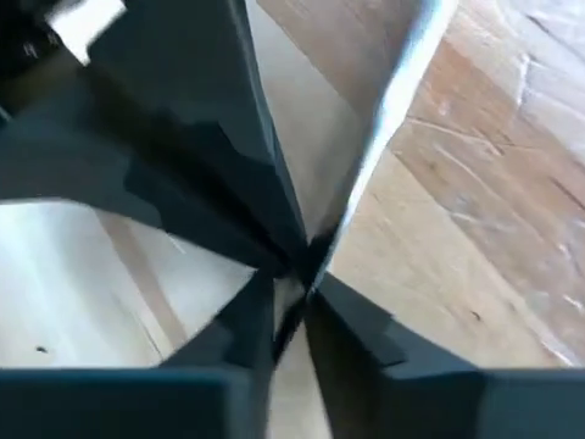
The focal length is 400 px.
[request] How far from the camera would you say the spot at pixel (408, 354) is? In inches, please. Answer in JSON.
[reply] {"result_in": 2.5}
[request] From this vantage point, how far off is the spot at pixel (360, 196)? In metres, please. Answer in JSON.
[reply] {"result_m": 0.092}
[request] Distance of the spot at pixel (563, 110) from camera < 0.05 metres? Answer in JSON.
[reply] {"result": false}
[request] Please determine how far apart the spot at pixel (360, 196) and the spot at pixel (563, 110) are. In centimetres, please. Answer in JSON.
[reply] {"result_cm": 4.4}
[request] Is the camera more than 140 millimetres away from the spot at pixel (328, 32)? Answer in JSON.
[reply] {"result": false}
